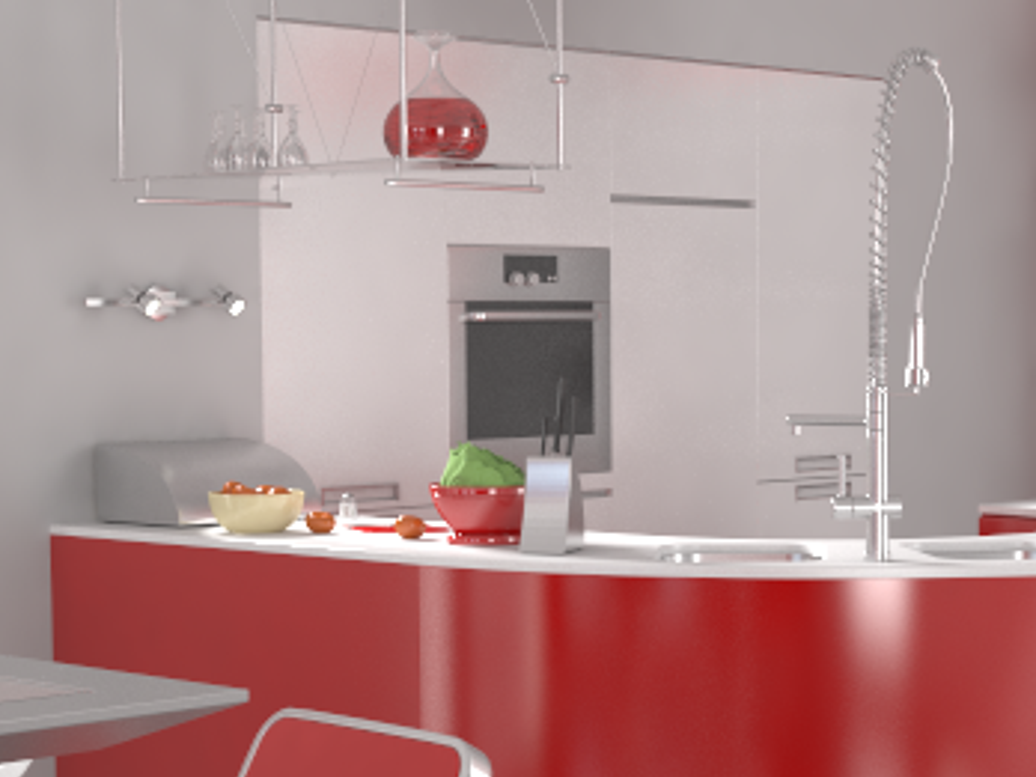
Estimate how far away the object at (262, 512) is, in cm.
556.0
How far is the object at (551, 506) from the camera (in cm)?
499.1
